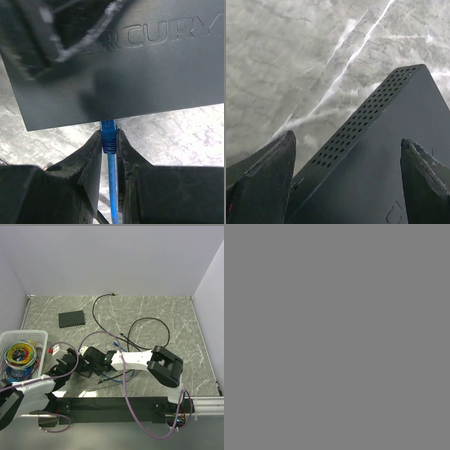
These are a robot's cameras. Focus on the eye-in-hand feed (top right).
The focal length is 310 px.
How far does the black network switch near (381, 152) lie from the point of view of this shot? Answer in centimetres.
15.5 cm.
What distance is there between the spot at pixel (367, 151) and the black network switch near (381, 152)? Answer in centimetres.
0.9 cm.
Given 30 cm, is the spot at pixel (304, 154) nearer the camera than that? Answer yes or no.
Yes.
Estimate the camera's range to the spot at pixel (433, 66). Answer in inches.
8.9 in.
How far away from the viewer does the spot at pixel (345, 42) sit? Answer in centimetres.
18.2 cm.
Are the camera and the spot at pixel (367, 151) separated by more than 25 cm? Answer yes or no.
No.
